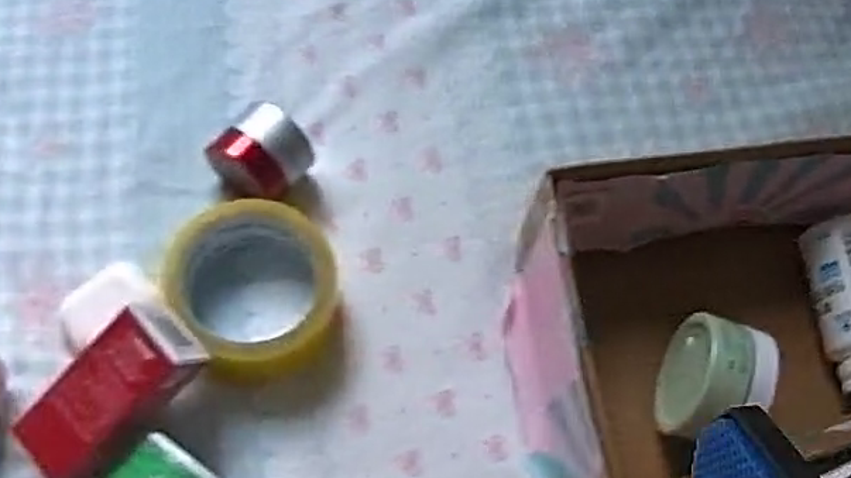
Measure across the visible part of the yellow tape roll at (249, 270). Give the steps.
Real size ≈ 10.7 cm
Edges: (203, 211), (309, 355)
Size in the image = √((309 − 203)² + (355 − 211)²) = 179 px
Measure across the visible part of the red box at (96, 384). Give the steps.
Real size ≈ 5.2 cm
Edges: (72, 360), (142, 430)
Size in the image = √((142 − 72)² + (430 − 360)²) = 99 px
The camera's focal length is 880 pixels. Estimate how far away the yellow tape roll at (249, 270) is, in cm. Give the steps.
Distance = focal length × real size / size in the image = 880 × 10.7 / 179 = 52.6 cm
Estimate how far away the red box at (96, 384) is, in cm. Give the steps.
Distance = focal length × real size / size in the image = 880 × 5.2 / 99 = 46.2 cm
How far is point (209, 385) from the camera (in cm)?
50.1
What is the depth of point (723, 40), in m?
0.626
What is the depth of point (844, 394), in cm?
46.5
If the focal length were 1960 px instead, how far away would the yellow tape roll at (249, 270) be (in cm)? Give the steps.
Distance = focal length × real size / size in the image = 1960 × 10.7 / 179 = 117.2 cm
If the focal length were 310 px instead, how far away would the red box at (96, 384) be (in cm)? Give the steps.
Distance = focal length × real size / size in the image = 310 × 5.2 / 99 = 16.3 cm
